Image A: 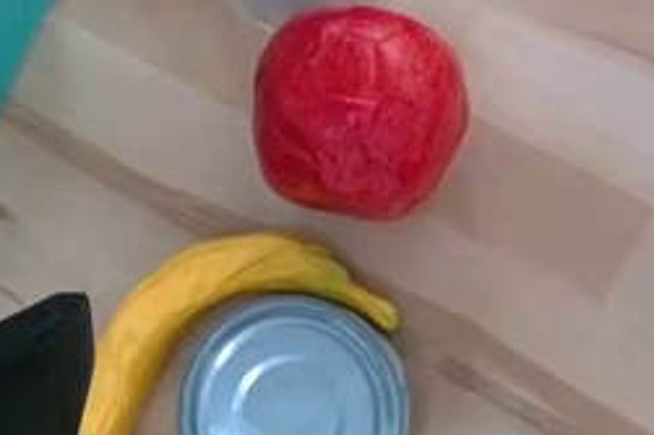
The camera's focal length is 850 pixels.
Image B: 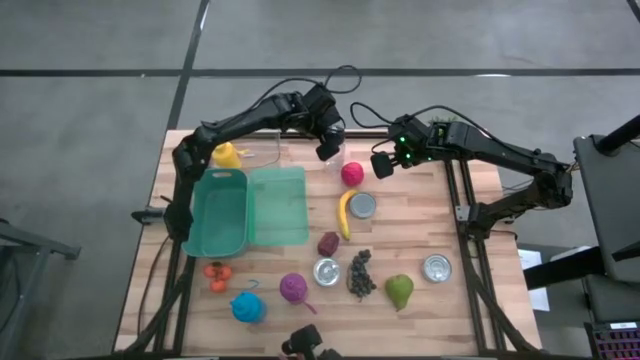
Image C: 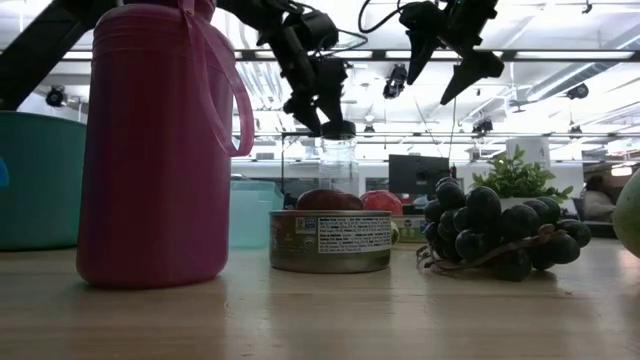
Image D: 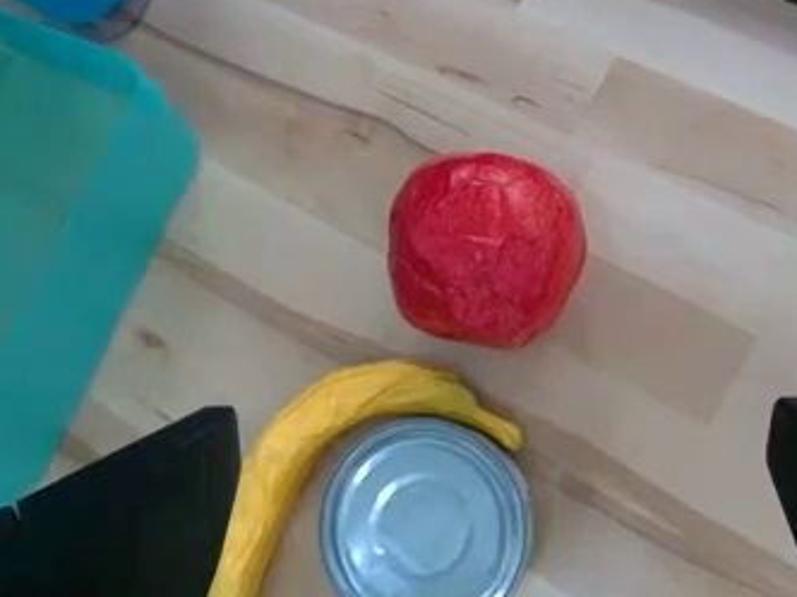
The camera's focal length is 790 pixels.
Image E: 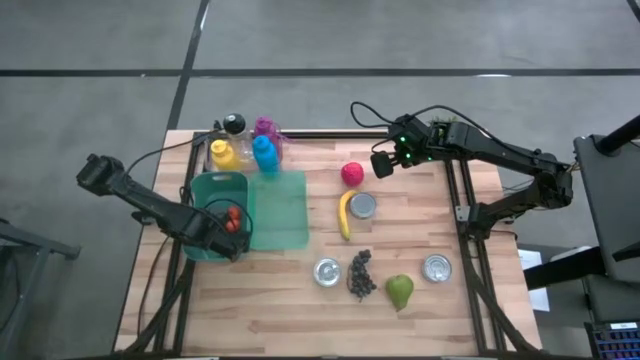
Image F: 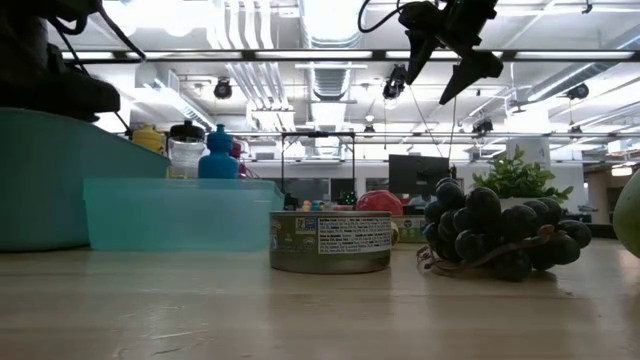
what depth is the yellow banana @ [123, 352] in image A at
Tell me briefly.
The camera is 12.8 inches from the yellow banana @ [123, 352] in image A.
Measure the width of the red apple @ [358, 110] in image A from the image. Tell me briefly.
That'd be about 2.9 inches.
